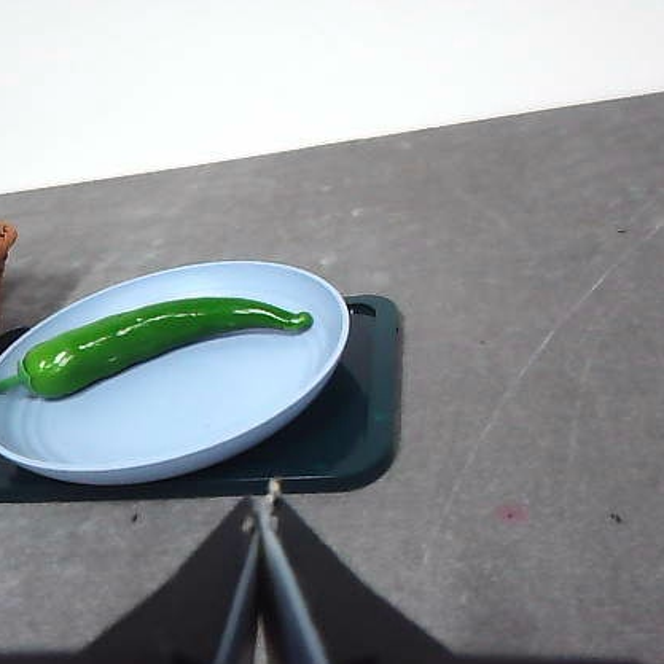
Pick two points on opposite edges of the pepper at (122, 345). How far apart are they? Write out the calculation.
Actual span ≈ 15.7 cm
Opposite edges: (0, 379), (272, 305)
Span in pixels = √((272 - 0)² + (379 - 305)²) = 282 px
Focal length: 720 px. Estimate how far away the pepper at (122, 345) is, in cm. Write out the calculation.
Distance from the camera = focal length · actual span / span in pixels = 720 · 15.7 / 282 = 40.1 cm
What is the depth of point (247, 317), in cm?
41.7
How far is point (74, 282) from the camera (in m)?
0.563
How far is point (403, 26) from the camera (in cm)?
65.9
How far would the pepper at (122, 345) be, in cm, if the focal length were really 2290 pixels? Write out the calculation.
Distance from the camera = focal length · actual span / span in pixels = 2290 · 15.7 / 282 = 127.5 cm
